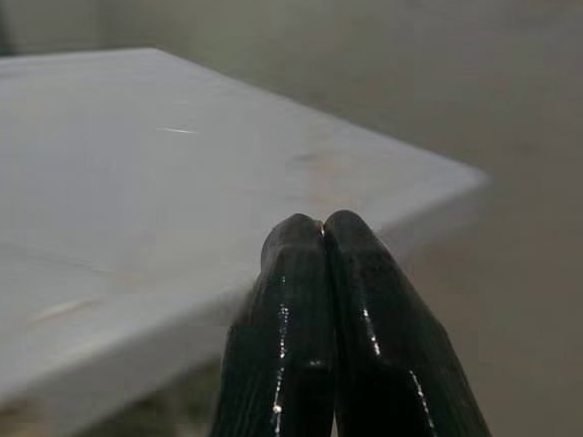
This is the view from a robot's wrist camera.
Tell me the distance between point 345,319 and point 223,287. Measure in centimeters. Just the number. 16.3
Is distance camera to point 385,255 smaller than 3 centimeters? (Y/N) N
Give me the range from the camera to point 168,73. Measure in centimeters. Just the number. 82.3
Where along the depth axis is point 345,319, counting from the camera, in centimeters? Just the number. 6.5
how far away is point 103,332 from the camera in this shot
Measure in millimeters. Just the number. 187
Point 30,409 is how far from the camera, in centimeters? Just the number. 17.1
